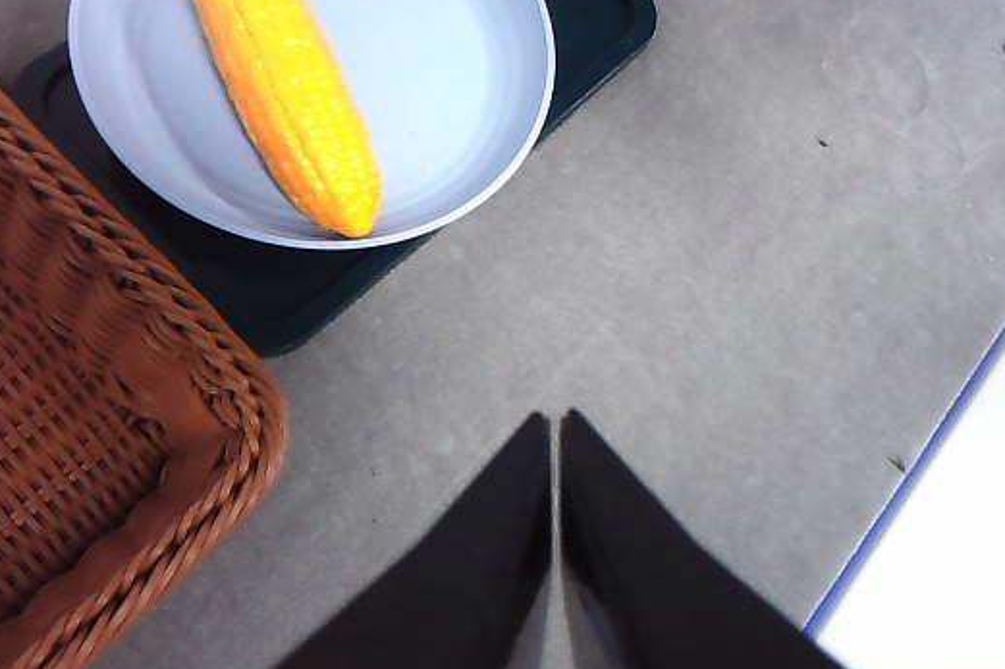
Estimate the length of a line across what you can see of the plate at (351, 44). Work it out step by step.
True size ≈ 20.4 cm
Opposite edges: (70, 44), (552, 44)
Size in the image = 552 - 70 = 482 px
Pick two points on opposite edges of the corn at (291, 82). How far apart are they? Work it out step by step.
True size ≈ 4.6 cm
Opposite edges: (235, 108), (337, 62)
Size in the image = √((337 - 235)² + (108 - 62)²) = 112 px
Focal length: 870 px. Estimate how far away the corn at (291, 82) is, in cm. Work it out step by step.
Distance from the camera = focal length · true size / size in the image = 870 · 4.6 / 112 = 35.7 cm
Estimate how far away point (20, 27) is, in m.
0.387
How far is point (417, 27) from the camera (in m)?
0.429
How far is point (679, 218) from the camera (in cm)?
43.1
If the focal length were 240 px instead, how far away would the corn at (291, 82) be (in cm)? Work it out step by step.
Distance from the camera = focal length · true size / size in the image = 240 · 4.6 / 112 = 9.9 cm
